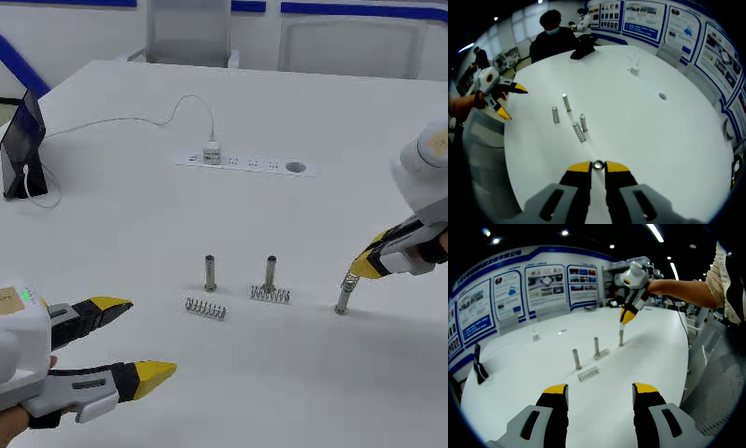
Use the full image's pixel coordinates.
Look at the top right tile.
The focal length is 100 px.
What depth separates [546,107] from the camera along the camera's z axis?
0.280 m

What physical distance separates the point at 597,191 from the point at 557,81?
39.8 cm

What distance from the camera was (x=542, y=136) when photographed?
221 millimetres

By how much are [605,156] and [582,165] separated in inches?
4.95

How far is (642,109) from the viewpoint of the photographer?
28.6cm

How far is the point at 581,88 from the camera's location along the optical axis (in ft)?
1.099

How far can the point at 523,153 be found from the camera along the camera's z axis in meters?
0.188

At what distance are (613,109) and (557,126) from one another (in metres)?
0.166

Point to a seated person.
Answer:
(555, 35)

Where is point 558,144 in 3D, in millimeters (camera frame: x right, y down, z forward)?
(-96, 68, 214)

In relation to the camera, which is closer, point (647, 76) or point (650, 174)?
point (650, 174)

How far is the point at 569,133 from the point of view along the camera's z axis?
0.232 metres

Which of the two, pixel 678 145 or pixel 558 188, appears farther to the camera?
pixel 678 145

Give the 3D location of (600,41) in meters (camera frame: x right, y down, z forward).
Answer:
(0.072, -2.797, 2.928)

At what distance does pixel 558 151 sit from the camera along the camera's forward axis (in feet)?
0.669

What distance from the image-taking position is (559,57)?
1.797 ft

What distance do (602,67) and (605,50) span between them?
0.304 metres

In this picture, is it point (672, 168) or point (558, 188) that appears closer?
point (558, 188)
